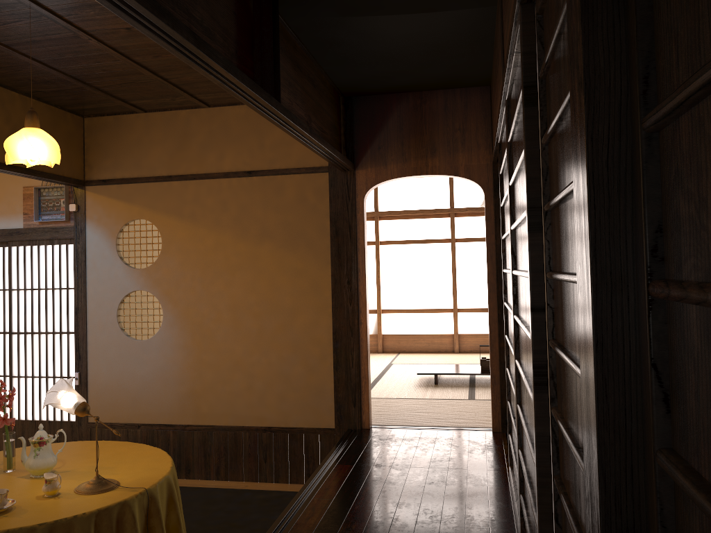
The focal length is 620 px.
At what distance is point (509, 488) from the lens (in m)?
3.39

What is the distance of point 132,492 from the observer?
9.10ft

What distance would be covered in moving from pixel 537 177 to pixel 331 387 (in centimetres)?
336

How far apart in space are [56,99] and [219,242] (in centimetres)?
165

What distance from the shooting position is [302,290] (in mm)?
4869

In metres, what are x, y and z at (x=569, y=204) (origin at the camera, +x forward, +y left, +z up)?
(1.41, -0.49, 0.10)

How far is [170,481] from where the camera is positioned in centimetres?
302

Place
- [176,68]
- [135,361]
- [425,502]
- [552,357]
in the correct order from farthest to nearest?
[135,361] → [176,68] → [425,502] → [552,357]

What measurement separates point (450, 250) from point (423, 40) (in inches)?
375

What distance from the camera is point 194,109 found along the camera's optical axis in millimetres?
5088

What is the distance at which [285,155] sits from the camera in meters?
4.93

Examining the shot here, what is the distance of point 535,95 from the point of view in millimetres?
1790

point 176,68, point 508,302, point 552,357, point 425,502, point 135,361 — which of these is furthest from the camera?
point 135,361

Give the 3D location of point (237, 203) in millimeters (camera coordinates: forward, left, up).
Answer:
(4993, 960, 365)

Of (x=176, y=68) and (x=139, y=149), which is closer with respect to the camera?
(x=176, y=68)

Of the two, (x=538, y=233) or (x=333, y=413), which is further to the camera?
(x=333, y=413)

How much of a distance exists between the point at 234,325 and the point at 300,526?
2.25m

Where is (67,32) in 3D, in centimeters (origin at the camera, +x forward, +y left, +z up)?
(347, 162, 122)

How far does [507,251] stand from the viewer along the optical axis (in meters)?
3.34

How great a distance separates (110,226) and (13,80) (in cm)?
138

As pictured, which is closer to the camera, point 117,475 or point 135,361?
point 117,475

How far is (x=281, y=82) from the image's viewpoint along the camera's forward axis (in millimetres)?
3344

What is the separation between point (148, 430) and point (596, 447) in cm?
493
